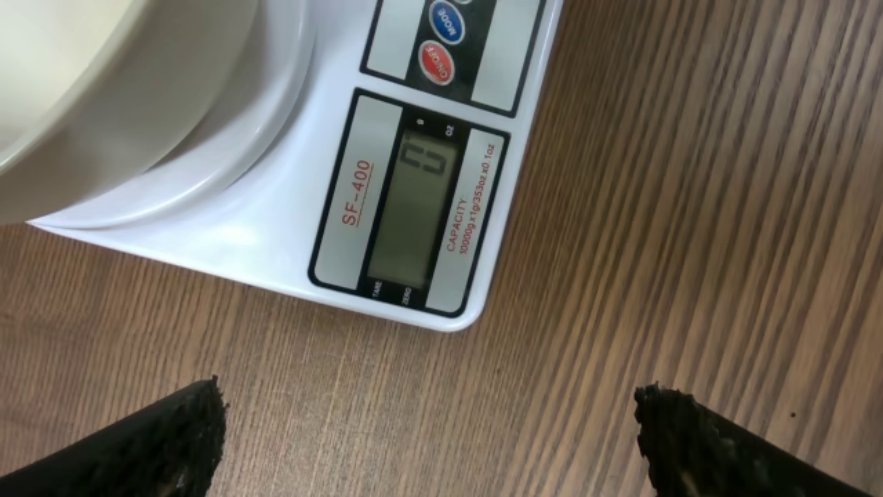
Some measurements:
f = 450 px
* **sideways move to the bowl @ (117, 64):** 5.1 cm to the left
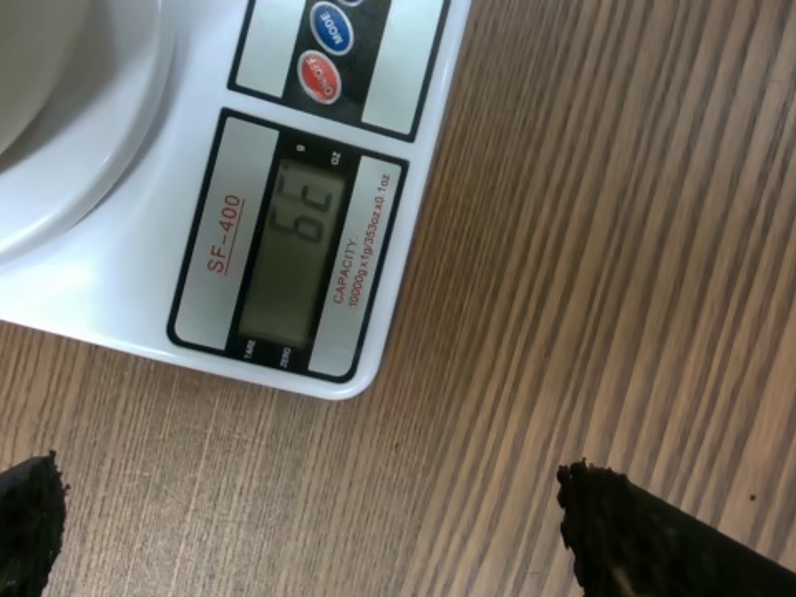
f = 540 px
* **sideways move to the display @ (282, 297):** 1.2 cm to the left
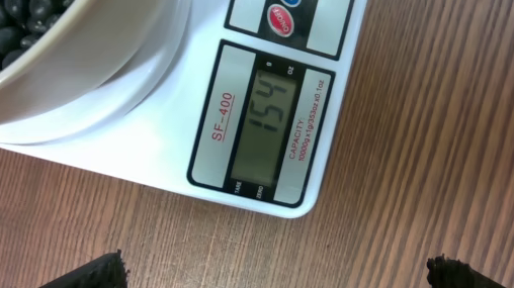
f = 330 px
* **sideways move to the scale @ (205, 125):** 3.6 cm to the left
